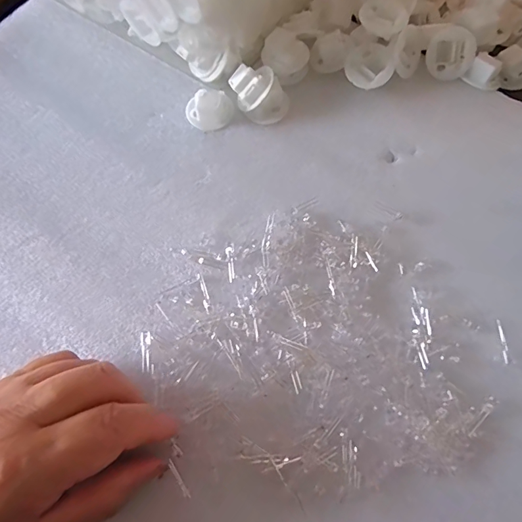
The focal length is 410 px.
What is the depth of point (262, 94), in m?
0.270
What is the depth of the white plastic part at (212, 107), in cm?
28.5
